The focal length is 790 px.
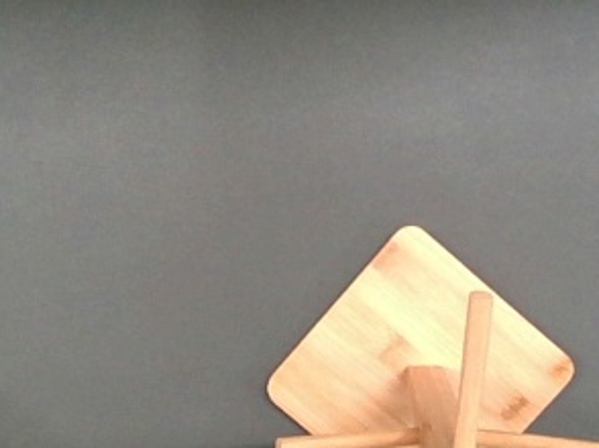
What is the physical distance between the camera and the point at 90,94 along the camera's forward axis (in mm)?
571

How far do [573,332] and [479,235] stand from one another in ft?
0.318

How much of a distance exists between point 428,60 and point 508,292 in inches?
6.75

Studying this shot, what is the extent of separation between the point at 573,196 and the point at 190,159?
0.886 feet

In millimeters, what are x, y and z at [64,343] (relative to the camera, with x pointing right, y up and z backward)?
(-172, -88, -576)

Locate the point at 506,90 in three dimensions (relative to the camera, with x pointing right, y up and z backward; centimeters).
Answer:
(14.3, 9.2, -55.2)

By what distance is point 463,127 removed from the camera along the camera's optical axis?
55.5 cm

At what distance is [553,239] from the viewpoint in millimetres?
551

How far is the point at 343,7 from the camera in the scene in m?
0.559

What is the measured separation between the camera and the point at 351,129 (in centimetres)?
56.0

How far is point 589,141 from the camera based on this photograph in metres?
0.549

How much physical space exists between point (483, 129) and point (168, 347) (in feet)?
0.895

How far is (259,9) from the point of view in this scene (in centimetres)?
56.2

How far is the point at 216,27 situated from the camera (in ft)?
1.852

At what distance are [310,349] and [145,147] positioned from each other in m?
0.185

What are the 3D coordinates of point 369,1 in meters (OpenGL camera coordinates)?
(0.049, 0.153, -0.557)

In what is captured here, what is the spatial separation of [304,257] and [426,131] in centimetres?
12.3

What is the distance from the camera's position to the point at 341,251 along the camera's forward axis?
1.842ft
